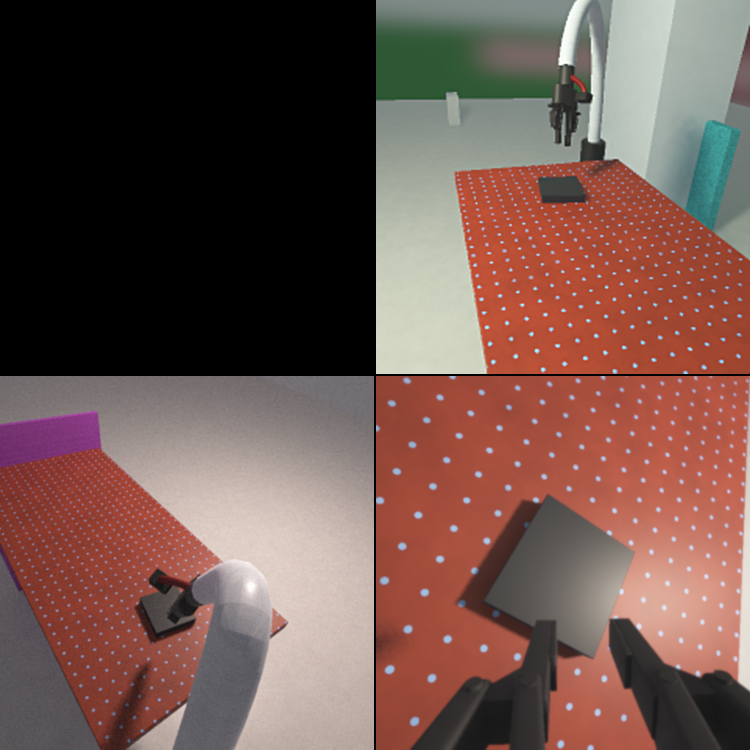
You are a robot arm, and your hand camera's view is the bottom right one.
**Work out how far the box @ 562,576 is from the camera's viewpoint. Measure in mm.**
Approx. 212 mm.

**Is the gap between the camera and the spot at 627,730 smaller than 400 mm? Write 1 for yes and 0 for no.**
1

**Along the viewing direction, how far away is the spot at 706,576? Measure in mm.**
Approx. 307 mm.

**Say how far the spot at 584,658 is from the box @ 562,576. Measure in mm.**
Approx. 83 mm.

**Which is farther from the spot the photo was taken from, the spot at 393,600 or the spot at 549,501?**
The spot at 549,501.

